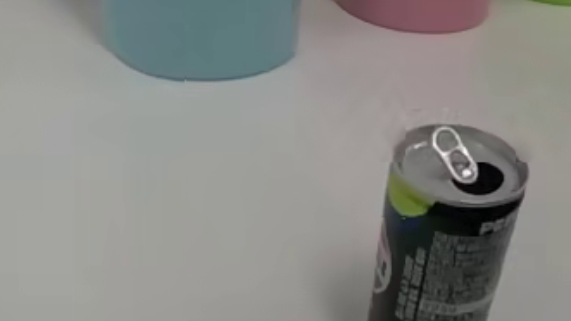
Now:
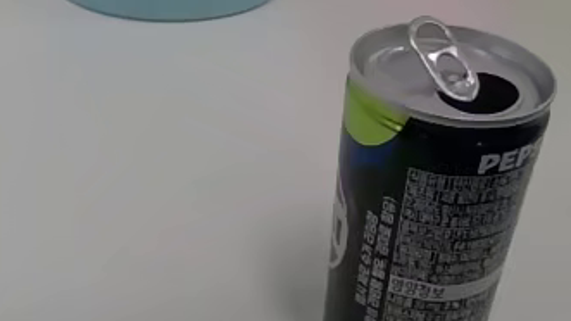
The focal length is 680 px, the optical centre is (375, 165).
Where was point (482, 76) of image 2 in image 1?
[480, 165]
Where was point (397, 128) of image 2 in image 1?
[427, 207]
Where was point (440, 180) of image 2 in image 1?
[455, 239]
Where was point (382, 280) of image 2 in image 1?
[415, 302]
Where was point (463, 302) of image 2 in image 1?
[470, 315]
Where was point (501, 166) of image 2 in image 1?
[494, 228]
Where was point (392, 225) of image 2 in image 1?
[423, 266]
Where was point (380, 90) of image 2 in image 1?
[415, 182]
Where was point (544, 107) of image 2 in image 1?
[521, 190]
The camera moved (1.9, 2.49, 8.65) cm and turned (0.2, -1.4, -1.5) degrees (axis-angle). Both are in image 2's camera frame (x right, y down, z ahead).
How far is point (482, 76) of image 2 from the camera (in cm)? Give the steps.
In image 1: (480, 165)
Lens distortion: small
Corrected for the turn = (480, 165) rotated by (-0.2, 1.4, 1.5) degrees = (497, 170)
Parallax in y = 170 - 76 = 94 px
Pixels from centre = 170 - 165 = 5 px
Depth = (focal length * move down - pixels from centre * move ahead) / parallax = (680 * 2.49 - 5 * 8.65) / 94 = (1693.2 - 43.25) / 94 = 1649.95 / 94 = 17.6 cm
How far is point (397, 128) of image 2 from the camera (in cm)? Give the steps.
In image 1: (427, 207)
Lens distortion: small
Corrected for the turn = (427, 207) rotated by (-0.2, 1.4, 1.5) degrees = (443, 211)
Parallax in y = 211 - 128 = 83 px
Pixels from centre = 211 - 165 = 46 px
Depth = (focal length * move down - pixels from centre * move ahead) / parallax = (680 * 2.49 - 46 * 8.65) / 83 = (1693.2 - 397.9) / 83 = 1295.3 / 83 = 15.6 cm
